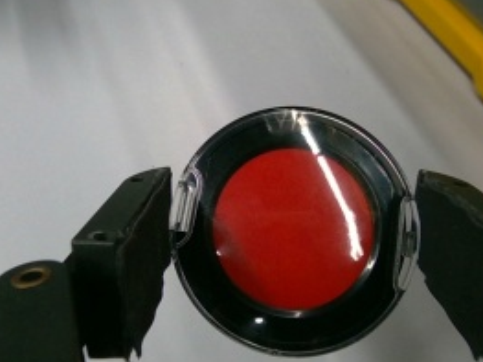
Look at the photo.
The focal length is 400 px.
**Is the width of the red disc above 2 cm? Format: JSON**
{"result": true}

